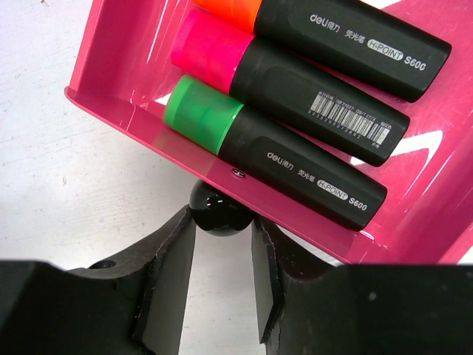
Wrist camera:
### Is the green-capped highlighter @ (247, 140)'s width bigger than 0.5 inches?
yes

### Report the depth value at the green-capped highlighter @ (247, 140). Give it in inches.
I'd say 5.0 inches.

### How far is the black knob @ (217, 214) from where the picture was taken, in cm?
I'd say 12.4 centimeters.

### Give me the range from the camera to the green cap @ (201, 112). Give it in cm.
About 13.1 centimeters.

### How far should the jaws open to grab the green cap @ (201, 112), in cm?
It's about 3.1 centimeters across.

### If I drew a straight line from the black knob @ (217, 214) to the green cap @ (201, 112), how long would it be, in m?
About 0.046 meters, straight-line.

